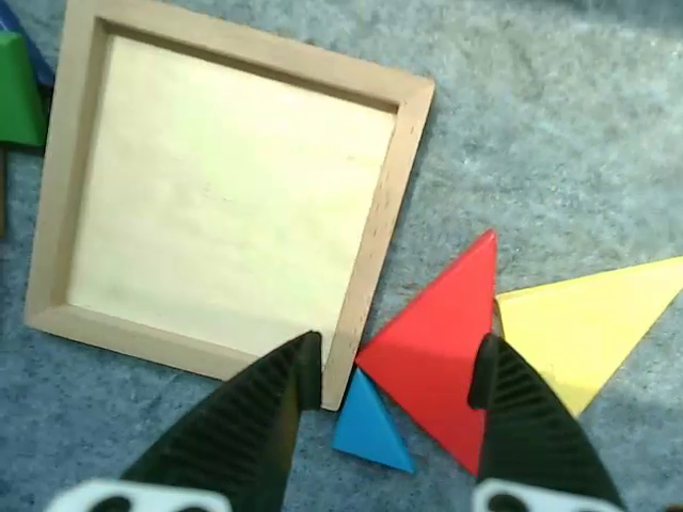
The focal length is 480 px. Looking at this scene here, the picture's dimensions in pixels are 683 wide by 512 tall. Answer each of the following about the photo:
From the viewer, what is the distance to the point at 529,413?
0.312 ft

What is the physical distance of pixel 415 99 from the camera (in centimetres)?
15.5

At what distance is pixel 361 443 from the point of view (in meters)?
0.180

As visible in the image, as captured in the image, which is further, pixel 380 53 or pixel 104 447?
pixel 104 447

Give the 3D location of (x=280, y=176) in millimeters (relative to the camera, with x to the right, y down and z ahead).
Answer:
(-26, -28, 167)

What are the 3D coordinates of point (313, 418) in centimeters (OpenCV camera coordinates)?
(-1.6, 6.3, 18.8)

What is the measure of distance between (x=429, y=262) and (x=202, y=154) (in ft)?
0.291

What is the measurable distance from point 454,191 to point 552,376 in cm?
7.5

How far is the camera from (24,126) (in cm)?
16.0

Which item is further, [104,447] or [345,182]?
[104,447]

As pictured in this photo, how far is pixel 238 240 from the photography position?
6.77 inches

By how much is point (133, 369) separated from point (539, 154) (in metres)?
0.170

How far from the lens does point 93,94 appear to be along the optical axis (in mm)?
164

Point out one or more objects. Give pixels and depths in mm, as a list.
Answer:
- red triangle (443, 341): 169 mm
- small blue triangle (370, 421): 178 mm
- yellow triangle (582, 321): 168 mm

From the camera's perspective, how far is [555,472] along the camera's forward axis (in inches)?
3.14

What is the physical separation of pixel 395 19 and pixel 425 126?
0.117 feet

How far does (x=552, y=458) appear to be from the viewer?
0.083 metres
